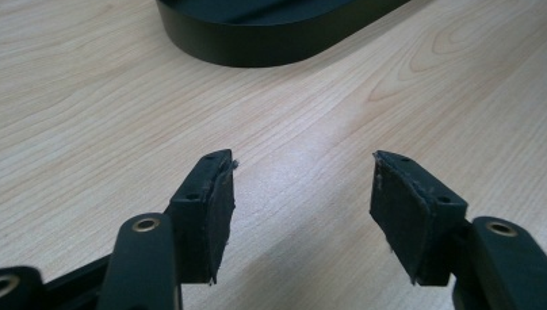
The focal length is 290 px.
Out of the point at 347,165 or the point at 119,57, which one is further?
the point at 119,57

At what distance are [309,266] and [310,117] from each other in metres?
0.086

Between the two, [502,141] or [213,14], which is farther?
[213,14]

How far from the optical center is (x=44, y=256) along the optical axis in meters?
0.127

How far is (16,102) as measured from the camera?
183 millimetres

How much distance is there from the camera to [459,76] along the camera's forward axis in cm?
19.5

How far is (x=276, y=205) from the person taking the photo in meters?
0.141

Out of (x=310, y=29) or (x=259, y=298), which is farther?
(x=310, y=29)

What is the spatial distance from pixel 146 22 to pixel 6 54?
10.0 cm

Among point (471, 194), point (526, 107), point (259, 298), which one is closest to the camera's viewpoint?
point (259, 298)

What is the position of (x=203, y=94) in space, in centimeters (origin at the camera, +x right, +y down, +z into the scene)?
(-4.4, -3.9, 18.7)

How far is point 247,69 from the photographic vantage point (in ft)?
0.659

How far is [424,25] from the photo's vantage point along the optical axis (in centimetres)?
23.3

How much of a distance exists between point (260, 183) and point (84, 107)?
0.402 feet

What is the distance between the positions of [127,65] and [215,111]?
8.1 cm

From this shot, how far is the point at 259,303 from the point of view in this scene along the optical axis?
115mm

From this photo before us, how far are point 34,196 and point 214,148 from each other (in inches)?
3.55

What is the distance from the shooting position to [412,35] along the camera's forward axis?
22.4 centimetres

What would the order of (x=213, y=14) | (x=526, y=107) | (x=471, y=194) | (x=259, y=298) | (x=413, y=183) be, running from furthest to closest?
(x=213, y=14) > (x=526, y=107) > (x=471, y=194) > (x=259, y=298) > (x=413, y=183)

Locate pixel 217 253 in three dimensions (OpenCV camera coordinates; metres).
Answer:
(-0.015, 0.027, 0.080)

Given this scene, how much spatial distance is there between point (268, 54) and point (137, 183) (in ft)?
0.373

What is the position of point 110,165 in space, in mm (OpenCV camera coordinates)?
(-86, 6, 155)

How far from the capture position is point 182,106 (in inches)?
7.11
